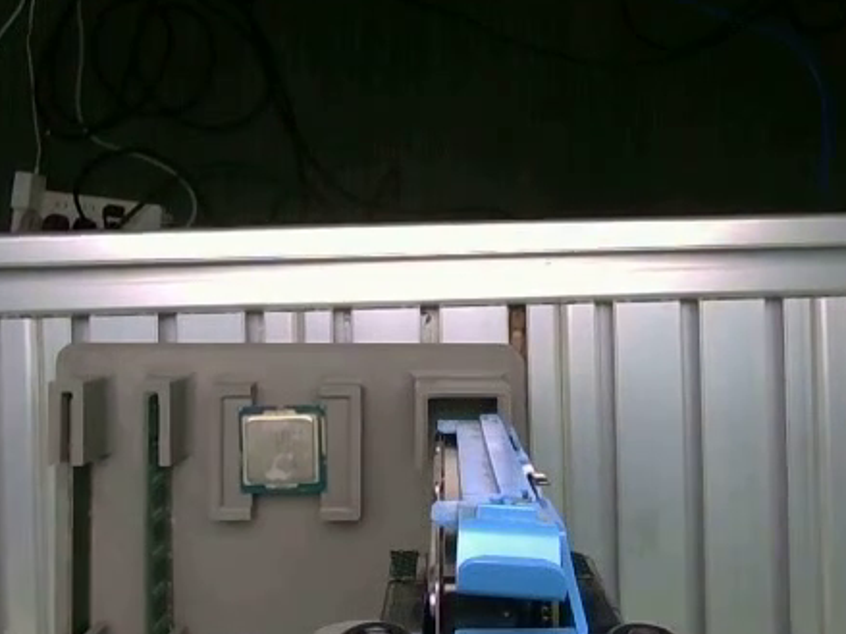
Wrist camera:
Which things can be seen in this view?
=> Processor chip, grey fixture, blue gripper, metal surface, power strip, cables
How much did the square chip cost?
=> The photo can't show what the chip cost.
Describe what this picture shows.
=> A blue gripper reaches over a grey fixture holding computer parts on a ribbed metal surface, with a dark area and loose cables behind it.
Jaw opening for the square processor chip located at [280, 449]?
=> Roughly 3.6 cm
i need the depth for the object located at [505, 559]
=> Roughly 12.8 cm
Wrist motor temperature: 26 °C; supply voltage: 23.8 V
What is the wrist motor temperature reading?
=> The wrist motor temperature reads 26 °C.
